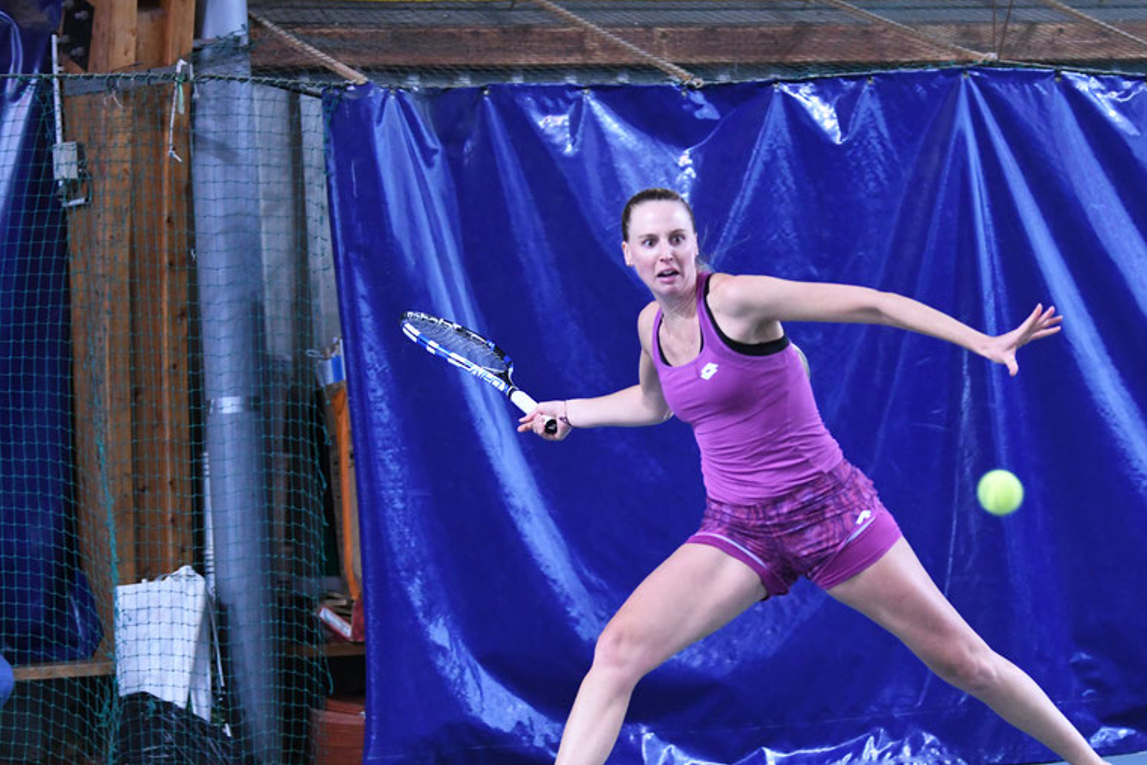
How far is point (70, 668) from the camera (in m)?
14.083
